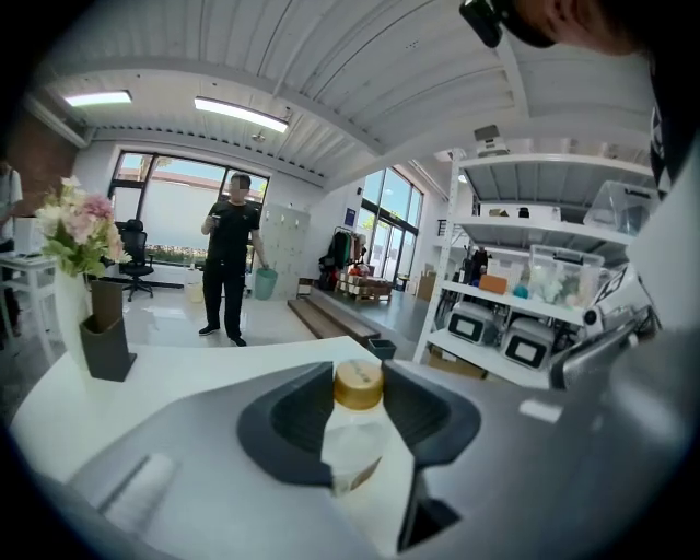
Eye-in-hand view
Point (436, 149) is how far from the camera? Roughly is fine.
5 feet
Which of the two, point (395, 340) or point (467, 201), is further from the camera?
point (467, 201)
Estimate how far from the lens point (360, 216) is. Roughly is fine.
15 feet
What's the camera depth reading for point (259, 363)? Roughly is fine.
1 foot
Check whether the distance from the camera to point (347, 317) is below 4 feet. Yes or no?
no
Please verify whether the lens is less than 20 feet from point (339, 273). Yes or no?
yes
